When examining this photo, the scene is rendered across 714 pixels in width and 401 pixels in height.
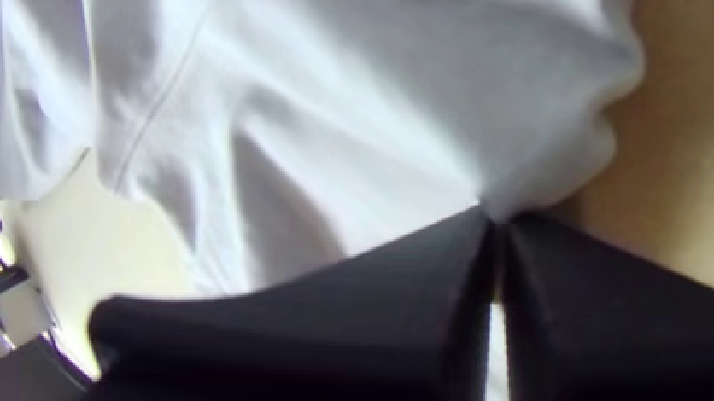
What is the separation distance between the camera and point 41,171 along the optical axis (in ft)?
1.03

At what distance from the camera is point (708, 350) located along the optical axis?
1.44 inches

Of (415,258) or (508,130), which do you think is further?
(508,130)

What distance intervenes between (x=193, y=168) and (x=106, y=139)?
4.3cm

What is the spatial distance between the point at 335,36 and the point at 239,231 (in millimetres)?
79

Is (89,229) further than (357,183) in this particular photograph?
Yes

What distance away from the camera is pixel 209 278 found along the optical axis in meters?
0.22

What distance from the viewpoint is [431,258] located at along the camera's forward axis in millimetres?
77

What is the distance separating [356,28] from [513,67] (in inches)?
1.53

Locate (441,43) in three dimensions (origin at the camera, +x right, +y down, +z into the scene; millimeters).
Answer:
(18, -33, 120)

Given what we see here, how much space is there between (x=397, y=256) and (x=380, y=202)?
7.7cm

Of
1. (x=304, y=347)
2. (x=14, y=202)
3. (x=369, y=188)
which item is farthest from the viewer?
(x=14, y=202)

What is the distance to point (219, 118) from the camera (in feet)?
0.60

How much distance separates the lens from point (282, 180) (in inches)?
6.92

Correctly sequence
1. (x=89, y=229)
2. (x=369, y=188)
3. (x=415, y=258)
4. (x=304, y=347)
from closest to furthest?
1. (x=304, y=347)
2. (x=415, y=258)
3. (x=369, y=188)
4. (x=89, y=229)

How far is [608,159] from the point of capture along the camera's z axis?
110 millimetres

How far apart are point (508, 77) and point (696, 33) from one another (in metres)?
0.04

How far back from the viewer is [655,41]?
0.332 feet

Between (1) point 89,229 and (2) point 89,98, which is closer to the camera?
(2) point 89,98

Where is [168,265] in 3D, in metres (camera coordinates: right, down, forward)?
(-0.093, 0.034, 0.277)

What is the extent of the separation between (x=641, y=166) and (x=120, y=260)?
29.1cm

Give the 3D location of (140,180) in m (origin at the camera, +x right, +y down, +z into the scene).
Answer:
(-0.083, -0.004, 0.215)

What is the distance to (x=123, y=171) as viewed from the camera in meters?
0.22
